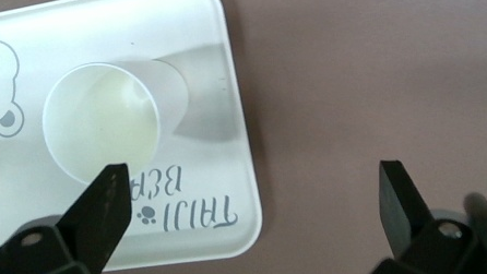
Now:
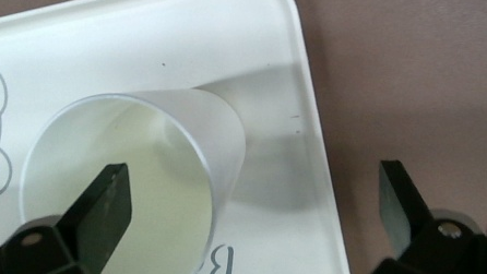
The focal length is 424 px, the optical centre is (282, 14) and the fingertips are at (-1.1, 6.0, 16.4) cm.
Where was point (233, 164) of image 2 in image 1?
[176, 108]
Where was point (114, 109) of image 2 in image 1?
[98, 73]
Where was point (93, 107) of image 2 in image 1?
[84, 72]
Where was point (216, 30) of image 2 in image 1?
[168, 20]
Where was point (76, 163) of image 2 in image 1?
[73, 110]
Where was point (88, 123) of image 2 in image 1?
[81, 83]
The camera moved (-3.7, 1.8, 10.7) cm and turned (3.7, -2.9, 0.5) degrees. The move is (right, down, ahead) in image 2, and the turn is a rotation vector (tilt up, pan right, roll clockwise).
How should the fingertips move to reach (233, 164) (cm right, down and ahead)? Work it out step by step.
Match in image 1: (176, 108)
Lens distortion: small
Corrected for the turn = (176, 108) rotated by (-3.7, 2.9, -0.5) degrees = (198, 137)
Shift in x = 198 - 233 = -35 px
Pixels from centre = 198 - 282 = -84 px
Depth = (focal length * move right - pixels from centre * move ahead) / shift = (424 * (-3.7) - (-84) * 10.7) / (-35) = (-1568.8 - (-898.8)) / (-35) = -670 / (-35) = 19.1 cm
Right of the camera = (x - centre x) * depth / focal length = (233 - 282) * 19.1 / 424 = -2.2 cm
Down from the camera = (y - centre y) * depth / focal length = (164 - 14) * 19.1 / 424 = 6.8 cm
From the fingertips = (right, down, depth) - fingertips = (-2.2, 6.8, 19.1) - (-1.1, 6.0, 16.4) = (-1.1, 0.8, 2.7) cm
Between the fingers? no
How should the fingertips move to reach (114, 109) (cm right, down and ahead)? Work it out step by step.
Match in image 1: (98, 73)
Lens distortion: small
Corrected for the turn = (98, 73) rotated by (-3.7, 2.9, -0.5) degrees = (122, 101)
Shift in x = 122 - 114 = 8 px, too small to triangulate
Estimated depth: about 19.7 cm
Right of the camera = (x - centre x) * depth / focal length = (114 - 282) * 19.7 / 424 = -7.8 cm
Down from the camera = (y - centre y) * depth / focal length = (109 - 14) * 19.7 / 424 = 4.4 cm
From the fingertips = (right, down, depth) - fingertips = (-7.8, 4.4, 19.7) - (-1.1, 6.0, 16.4) = (-6.7, -1.6, 3.3) cm
Between the fingers? no
